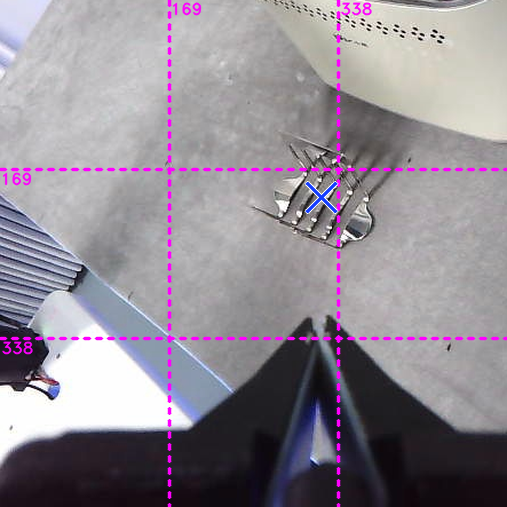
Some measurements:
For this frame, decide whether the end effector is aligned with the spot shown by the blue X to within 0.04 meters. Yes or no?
No

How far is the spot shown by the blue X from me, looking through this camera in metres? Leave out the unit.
0.483

